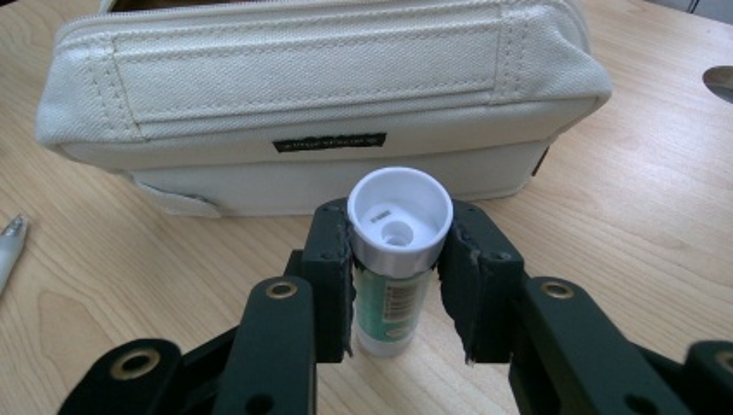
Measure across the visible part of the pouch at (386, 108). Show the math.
True size ~ 18.9 cm
Opposite edges: (38, 108), (597, 108)
Apparent size = 597 - 38 = 559 px
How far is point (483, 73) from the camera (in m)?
0.117
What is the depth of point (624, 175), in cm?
21.7
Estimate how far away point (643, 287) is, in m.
0.177
